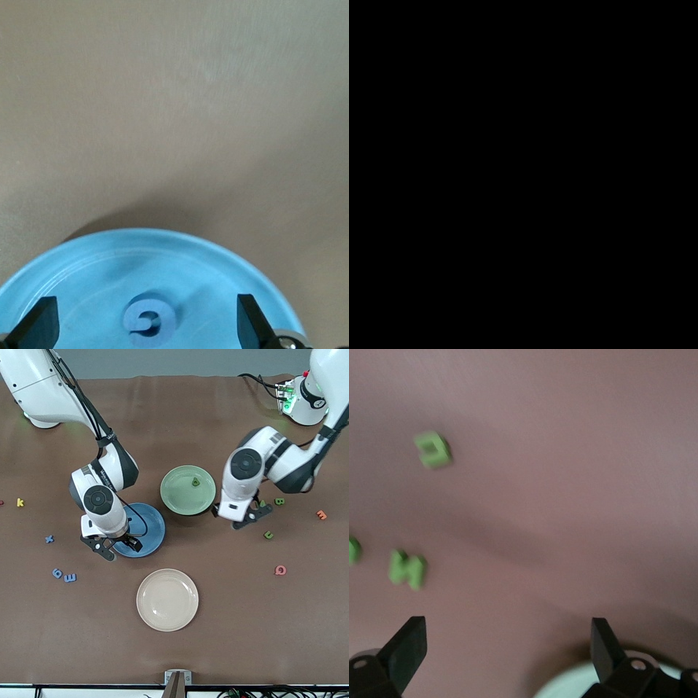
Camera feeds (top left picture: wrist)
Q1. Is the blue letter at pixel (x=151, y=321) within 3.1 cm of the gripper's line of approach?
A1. yep

